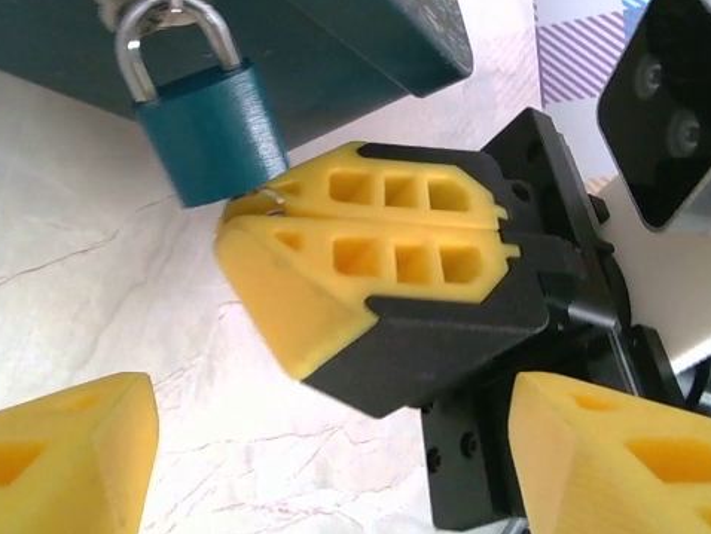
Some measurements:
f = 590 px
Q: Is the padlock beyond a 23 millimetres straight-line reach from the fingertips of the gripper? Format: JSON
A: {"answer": true}
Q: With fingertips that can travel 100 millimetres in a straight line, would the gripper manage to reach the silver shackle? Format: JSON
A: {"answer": true}
